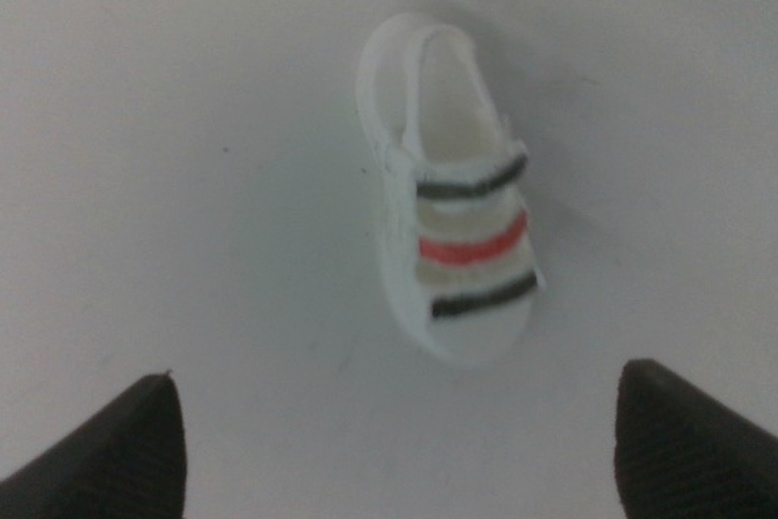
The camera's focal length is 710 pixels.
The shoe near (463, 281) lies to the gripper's right.
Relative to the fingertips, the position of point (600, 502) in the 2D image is lower.
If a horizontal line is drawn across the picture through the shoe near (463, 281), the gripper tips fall below it.
